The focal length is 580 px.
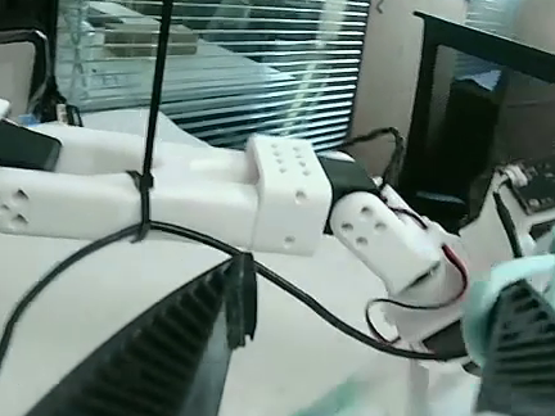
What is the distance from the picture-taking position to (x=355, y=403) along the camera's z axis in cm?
46.4

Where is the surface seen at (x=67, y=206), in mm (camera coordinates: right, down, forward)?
(-102, -1, 288)

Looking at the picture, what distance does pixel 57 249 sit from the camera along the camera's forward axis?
58.9 centimetres

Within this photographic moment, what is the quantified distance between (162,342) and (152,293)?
1.479 feet

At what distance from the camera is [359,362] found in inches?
19.93

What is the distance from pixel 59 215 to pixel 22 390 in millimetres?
203

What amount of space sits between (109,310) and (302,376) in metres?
0.175

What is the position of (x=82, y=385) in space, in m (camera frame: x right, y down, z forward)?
(-0.029, 0.027, 0.091)

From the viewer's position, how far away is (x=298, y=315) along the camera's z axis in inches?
21.52

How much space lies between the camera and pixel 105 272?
0.561 metres

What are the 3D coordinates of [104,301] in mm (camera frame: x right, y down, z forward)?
(-151, 81, 521)

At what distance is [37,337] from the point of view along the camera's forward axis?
1.568ft

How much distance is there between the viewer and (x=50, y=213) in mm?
288

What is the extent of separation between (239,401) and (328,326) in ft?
0.452

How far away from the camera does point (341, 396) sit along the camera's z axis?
467 millimetres

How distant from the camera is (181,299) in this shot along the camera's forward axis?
11.3cm
